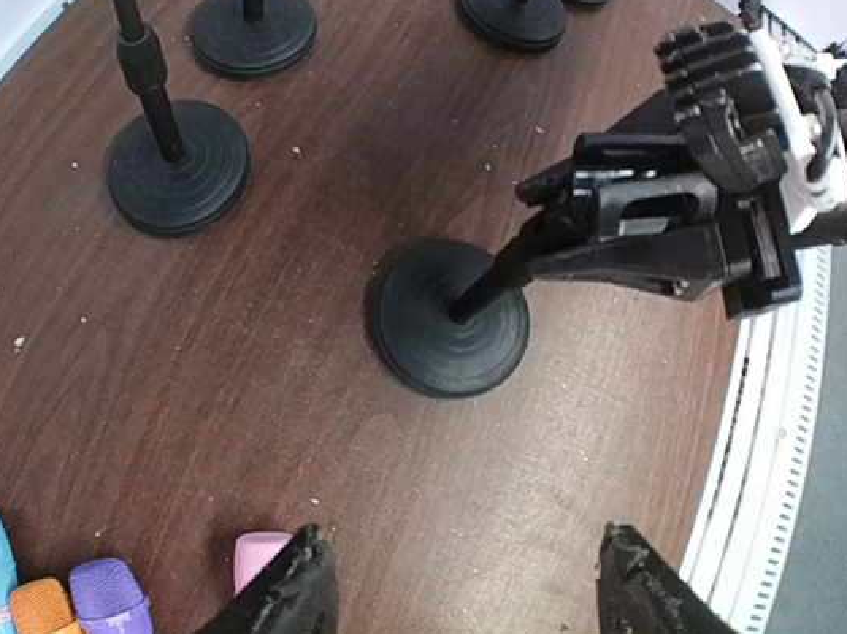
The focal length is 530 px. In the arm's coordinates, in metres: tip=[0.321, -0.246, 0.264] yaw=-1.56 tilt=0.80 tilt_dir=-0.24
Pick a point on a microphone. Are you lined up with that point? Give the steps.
Microphone: at (111, 603)
Spot straight below the gripper: (370, 487)
Error right in the picture ≈ -0.156 m
Error up in the picture ≈ -0.084 m
Picture right, in the arm's axes = (cos(yaw), sin(yaw)) = (cos(-1.56), sin(-1.56)) = (0.011, -1.000)
Picture up, in the arm's axes = (-sin(yaw), cos(yaw)) = (1.000, 0.011)
Move = error right × picture right + error up × picture up = -0.156 × (0.011, -1.000) + (-0.084) × (1.000, 0.011) = (-0.086, 0.155) m
Target = tip + move = (0.321, -0.246) + (-0.086, 0.155) = (0.235, -0.091) m
Distance to move = √((-0.086)² + 0.155²) = 0.177 m
Lined up (within 0.02 m)? 0.177 ≥ 0.02, so no
